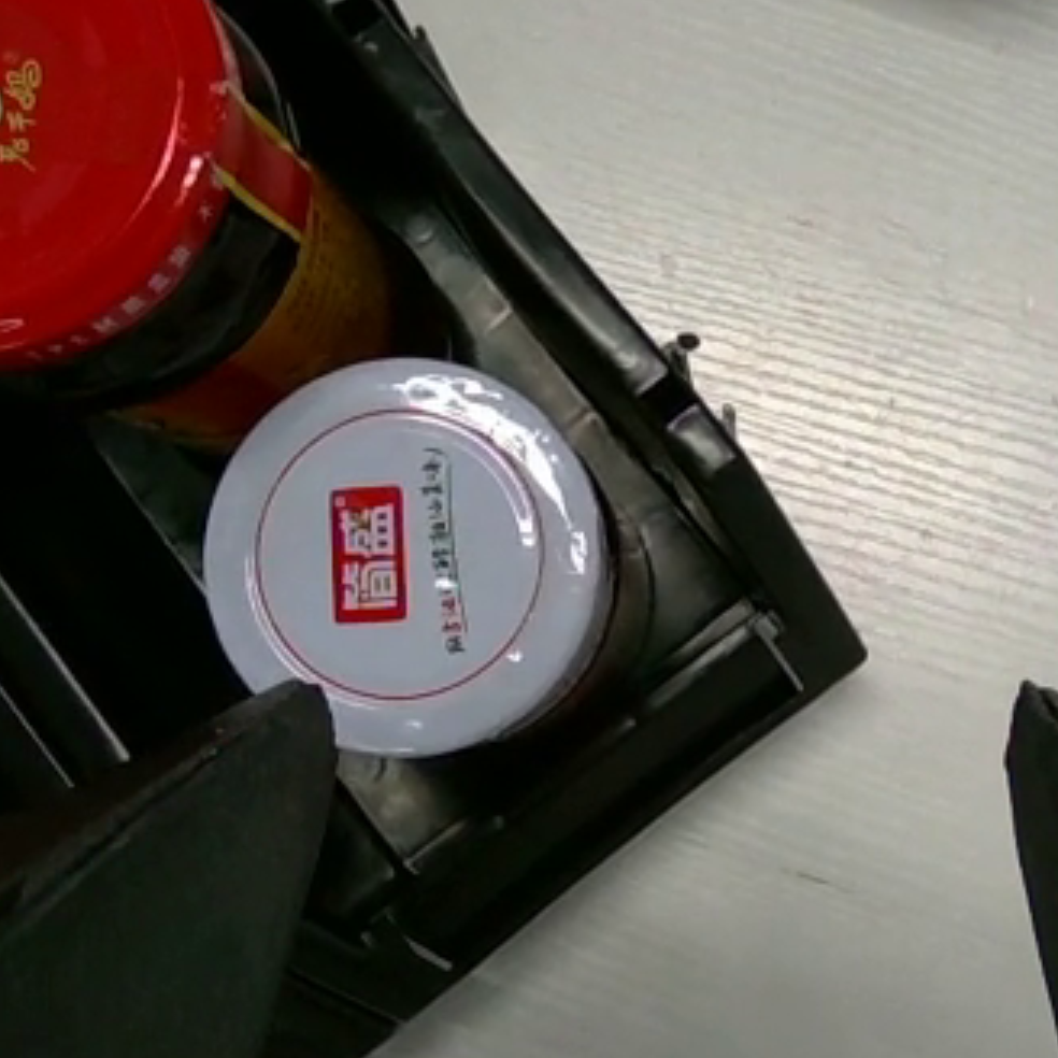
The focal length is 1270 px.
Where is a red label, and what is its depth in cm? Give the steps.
Position in the image: (366, 511)
Edges: (366, 489), (370, 621)
Apparent span = sqrt((370 - 366)^2 + (621 - 489)^2) = 132 px
True span ≈ 2.0 cm
Depth = focal length * true span / apparent span = 1270 * 2.0 / 132 = 19.2 cm
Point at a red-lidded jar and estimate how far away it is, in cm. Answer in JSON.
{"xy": [4, 156], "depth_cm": 15.8}
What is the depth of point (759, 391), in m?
0.290
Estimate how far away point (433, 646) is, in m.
0.189
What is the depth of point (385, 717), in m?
0.189
